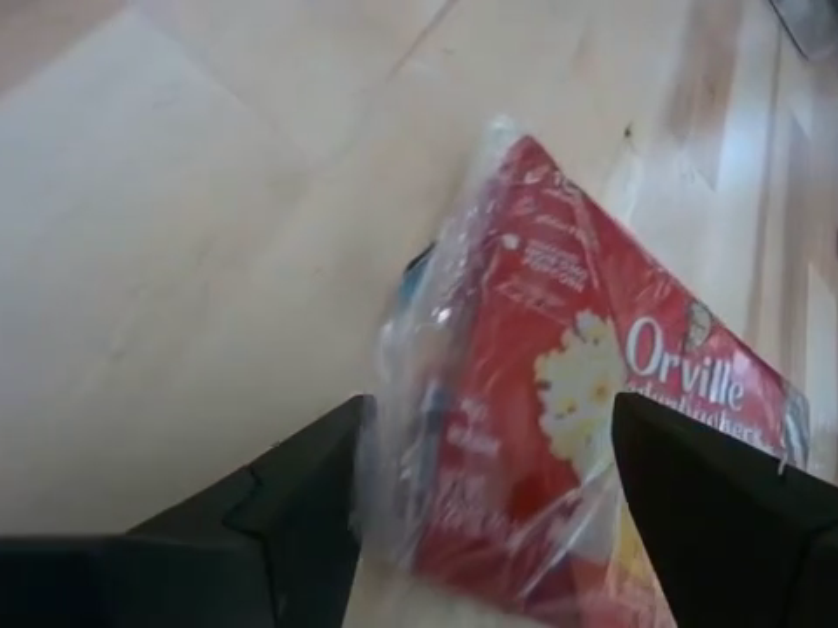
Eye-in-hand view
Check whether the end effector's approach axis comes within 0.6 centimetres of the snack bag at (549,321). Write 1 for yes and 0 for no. 0
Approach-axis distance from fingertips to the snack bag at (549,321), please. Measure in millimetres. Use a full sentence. The approach-axis offset between the TCP and the snack bag at (549,321) is 26 millimetres.
